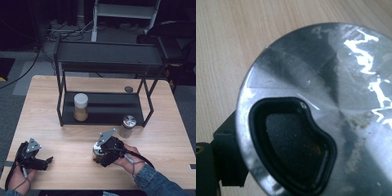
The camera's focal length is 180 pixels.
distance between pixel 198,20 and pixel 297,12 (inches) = 4.6
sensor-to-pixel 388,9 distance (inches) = 8.1
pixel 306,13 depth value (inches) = 8.1
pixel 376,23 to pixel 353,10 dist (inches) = 1.2
